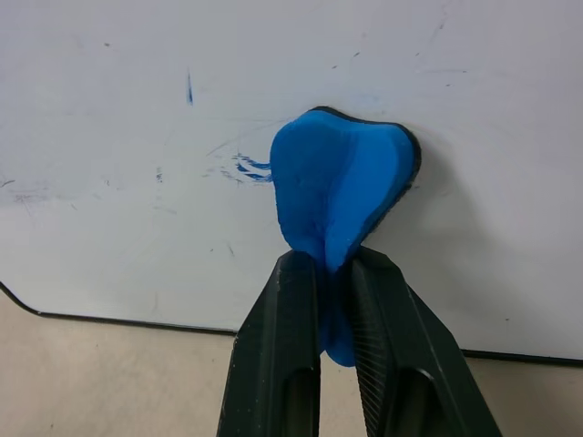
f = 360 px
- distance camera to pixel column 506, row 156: 8.7 centimeters
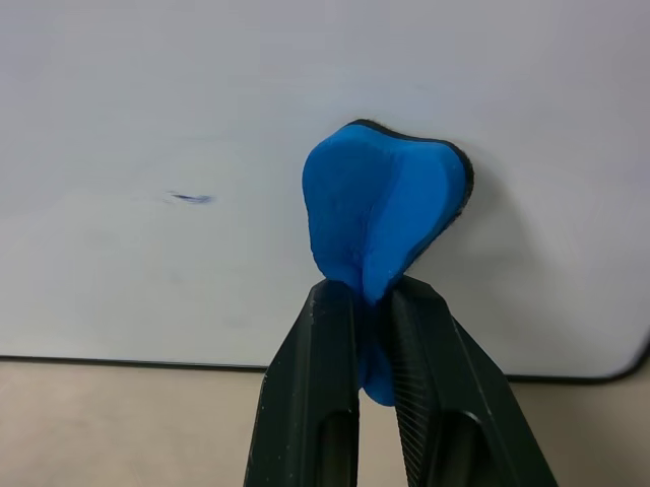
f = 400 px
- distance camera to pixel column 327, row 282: 8.8 centimeters
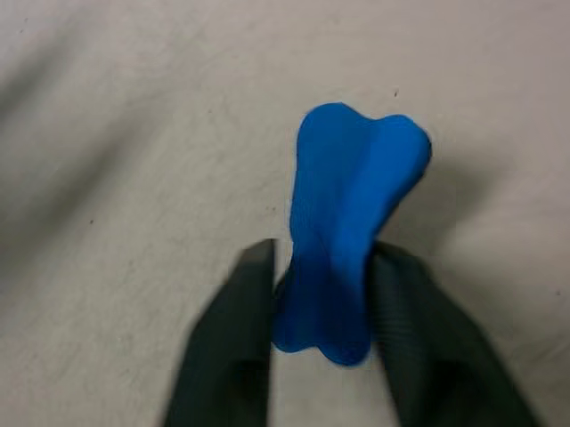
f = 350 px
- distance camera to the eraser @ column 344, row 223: 9.2 centimeters
